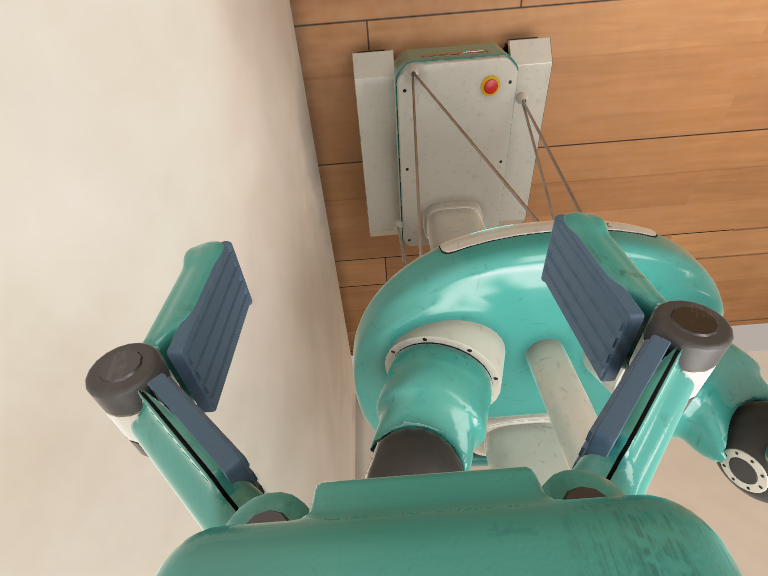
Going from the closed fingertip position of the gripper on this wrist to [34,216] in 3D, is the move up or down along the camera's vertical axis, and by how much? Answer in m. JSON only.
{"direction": "up", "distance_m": 0.030}

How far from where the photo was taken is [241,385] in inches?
20.91

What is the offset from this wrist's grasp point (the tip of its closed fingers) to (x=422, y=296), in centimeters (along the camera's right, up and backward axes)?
(4.4, -2.0, -39.5)

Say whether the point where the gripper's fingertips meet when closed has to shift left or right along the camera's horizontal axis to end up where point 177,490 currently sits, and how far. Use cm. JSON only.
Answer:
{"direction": "left", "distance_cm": 4.2}

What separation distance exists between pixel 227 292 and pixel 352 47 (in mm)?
1239

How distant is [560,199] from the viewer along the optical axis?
59.36 inches

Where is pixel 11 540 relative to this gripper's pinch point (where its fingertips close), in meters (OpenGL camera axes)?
(-0.182, -0.131, -0.069)

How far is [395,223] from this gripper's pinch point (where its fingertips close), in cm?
115.3

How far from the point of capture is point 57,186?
9.94 inches

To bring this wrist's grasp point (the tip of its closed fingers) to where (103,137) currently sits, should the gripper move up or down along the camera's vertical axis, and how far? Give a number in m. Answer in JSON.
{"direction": "up", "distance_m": 0.096}

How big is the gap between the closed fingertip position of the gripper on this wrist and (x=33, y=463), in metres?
0.226

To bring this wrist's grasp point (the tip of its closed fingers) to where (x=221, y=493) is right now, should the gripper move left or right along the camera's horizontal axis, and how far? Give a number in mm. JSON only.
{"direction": "left", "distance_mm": 32}

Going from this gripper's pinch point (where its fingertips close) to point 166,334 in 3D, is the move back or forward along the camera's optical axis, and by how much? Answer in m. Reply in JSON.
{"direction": "back", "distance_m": 0.037}

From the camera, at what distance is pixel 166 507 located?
13.45 inches

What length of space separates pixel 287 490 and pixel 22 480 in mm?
546

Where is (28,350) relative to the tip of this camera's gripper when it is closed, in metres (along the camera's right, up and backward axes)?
(-0.189, -0.042, -0.087)

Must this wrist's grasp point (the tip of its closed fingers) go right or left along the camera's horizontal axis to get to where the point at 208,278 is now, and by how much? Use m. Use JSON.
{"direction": "left", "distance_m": 0.050}

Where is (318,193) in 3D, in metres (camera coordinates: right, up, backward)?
(-0.206, 0.297, -1.343)

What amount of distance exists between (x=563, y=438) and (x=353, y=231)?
117.5 centimetres

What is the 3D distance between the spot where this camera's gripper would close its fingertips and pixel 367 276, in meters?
1.558
